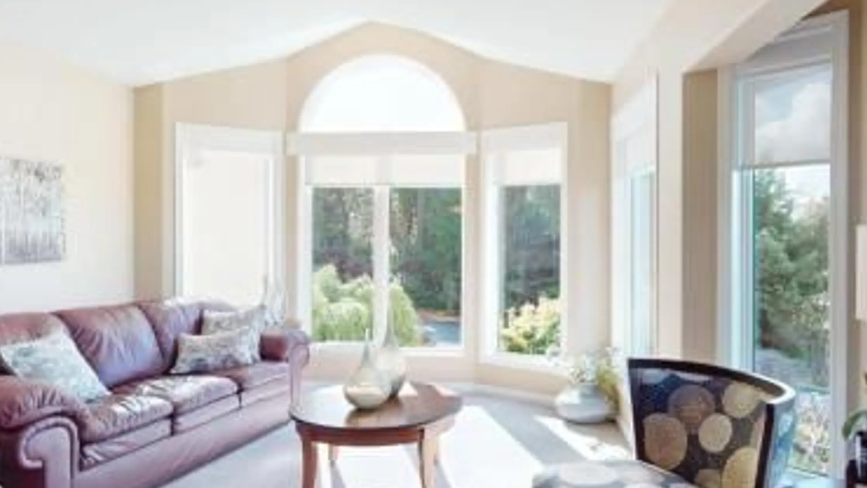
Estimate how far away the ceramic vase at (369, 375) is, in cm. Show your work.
Edge pixels: (365, 341), (365, 410)
True size ≈ 37.1 cm
Apparent size = 410 − 341 = 69 px
Focal length ≈ 700 px
Distance = focal length × true size ÷ apparent size = 700 × 37.1 ÷ 69 = 376.4 cm
